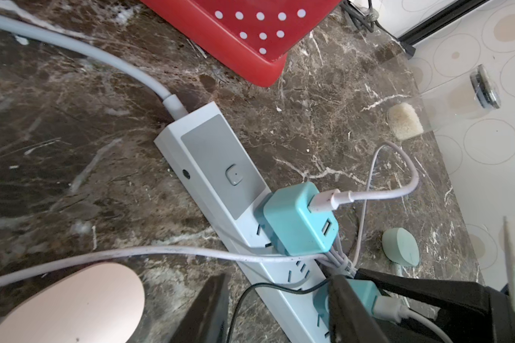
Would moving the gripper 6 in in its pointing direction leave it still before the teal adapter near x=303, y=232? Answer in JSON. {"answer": false}
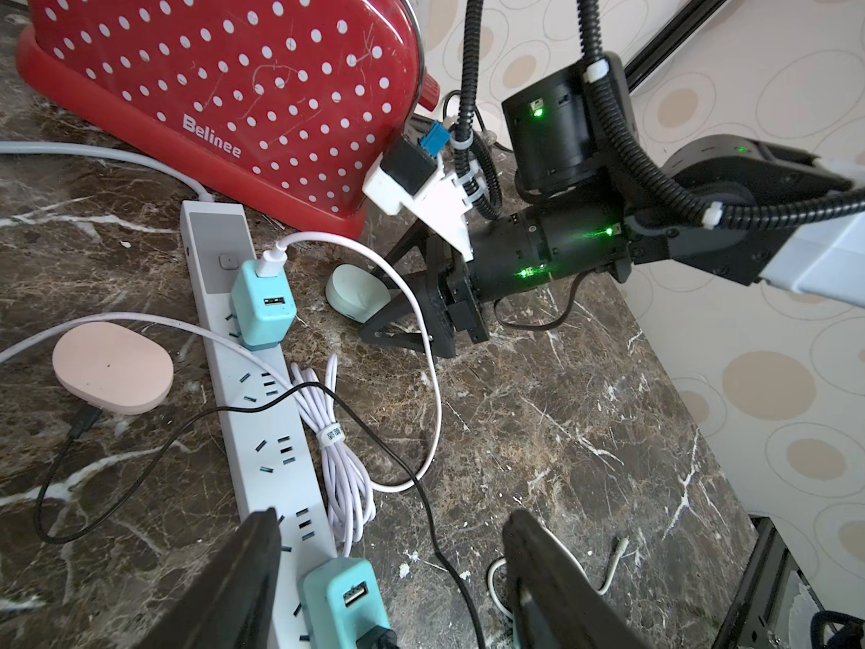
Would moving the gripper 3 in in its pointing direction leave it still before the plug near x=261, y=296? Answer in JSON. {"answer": true}
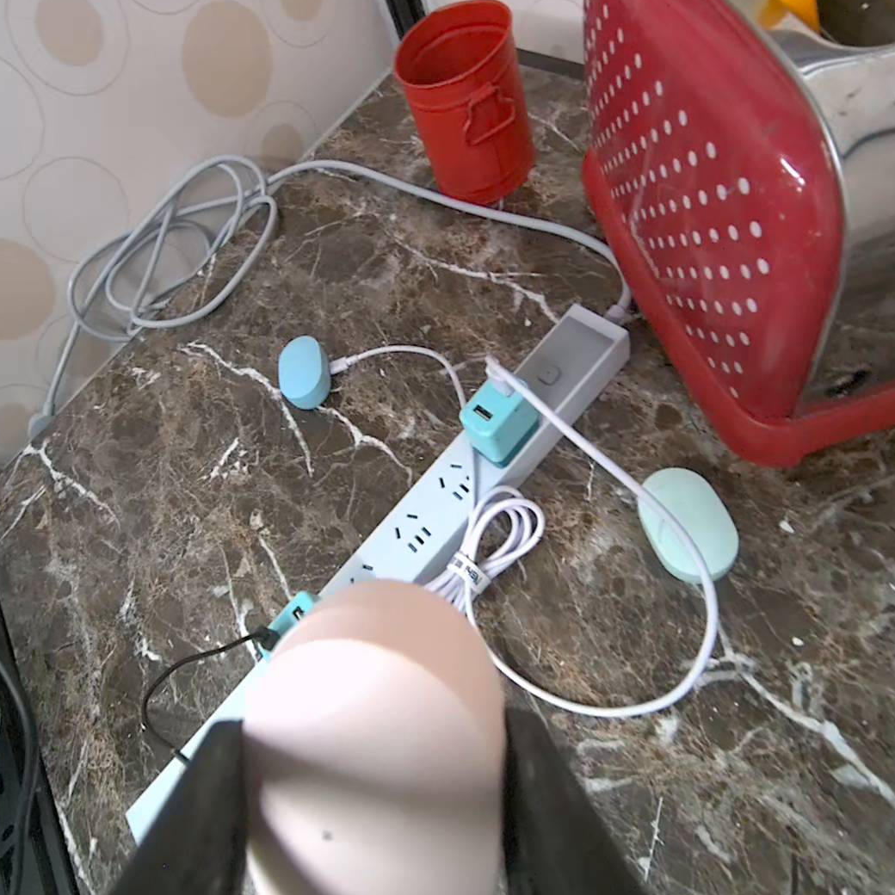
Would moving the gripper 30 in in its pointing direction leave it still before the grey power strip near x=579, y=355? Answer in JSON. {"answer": false}
